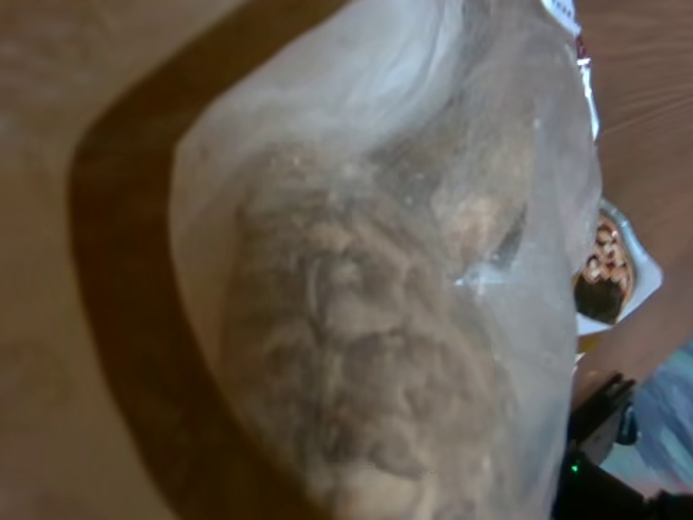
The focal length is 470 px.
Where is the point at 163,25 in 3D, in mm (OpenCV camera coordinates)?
(-61, -78, 156)

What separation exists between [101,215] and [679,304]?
0.620 metres

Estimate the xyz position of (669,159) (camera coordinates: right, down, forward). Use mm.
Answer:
(280, -87, 397)

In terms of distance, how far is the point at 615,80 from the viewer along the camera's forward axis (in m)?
0.307

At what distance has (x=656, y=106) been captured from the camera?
351mm

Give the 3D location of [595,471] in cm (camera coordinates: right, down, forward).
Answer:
(21.6, 18.4, 39.9)

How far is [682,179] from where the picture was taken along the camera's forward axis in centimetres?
42.8

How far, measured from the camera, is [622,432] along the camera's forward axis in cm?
51.1

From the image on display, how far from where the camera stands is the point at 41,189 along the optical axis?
0.154 m

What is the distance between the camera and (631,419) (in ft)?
1.693

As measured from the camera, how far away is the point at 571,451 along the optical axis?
1.370 feet

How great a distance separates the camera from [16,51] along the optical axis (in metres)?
0.136

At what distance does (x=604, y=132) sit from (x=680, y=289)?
1.059 feet

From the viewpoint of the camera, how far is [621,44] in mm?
297
